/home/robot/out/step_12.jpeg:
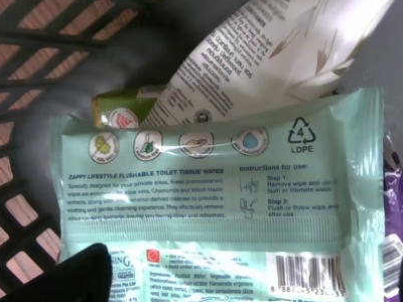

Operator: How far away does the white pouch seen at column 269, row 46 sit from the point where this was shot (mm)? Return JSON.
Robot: {"result_mm": 124}
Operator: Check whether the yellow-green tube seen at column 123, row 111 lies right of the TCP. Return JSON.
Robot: {"result": false}
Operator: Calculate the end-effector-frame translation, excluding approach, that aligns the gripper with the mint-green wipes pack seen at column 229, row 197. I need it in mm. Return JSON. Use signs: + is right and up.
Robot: {"right_mm": -6, "up_mm": 7}
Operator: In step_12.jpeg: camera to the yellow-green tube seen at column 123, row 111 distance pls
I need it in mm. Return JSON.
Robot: {"result_mm": 169}
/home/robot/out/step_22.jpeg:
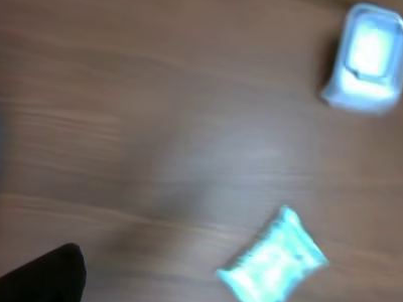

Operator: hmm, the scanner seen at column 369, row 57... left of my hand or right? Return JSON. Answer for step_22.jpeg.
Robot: {"result": "right"}
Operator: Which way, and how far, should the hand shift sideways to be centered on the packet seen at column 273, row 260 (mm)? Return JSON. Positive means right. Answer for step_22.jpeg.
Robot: {"right_mm": 31}
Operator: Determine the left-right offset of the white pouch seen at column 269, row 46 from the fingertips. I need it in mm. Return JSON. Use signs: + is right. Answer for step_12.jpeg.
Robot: {"right_mm": 8}
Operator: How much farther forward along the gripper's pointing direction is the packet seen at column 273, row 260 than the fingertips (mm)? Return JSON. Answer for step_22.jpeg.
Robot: {"result_mm": 254}
